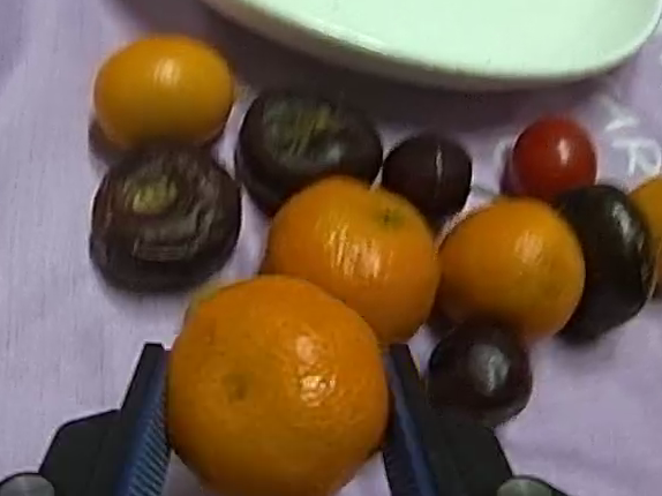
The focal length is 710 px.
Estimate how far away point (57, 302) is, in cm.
17.4
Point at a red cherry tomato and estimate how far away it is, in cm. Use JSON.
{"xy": [550, 159], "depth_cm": 20.8}
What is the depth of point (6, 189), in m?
0.190
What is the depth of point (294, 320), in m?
0.109
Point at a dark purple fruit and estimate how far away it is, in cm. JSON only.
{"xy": [429, 170], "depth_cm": 19.5}
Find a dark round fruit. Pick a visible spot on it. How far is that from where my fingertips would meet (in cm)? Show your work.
Where the fingertips would meet: at (271, 365), depth ≈ 13.1 cm
Dark round fruit: at (166, 205), depth ≈ 17.9 cm
Ahead = object depth − fingertip depth = 17.9 − 13.1 = 4.8 cm
Right of the fingertips ≈ -2.7 cm
Down from the fingertips ≈ -2.8 cm
Straight-line distance = √(ahead² + right² + down²) = √(4.8² + (-2.7)² + (-2.8)²) = 6.2 cm
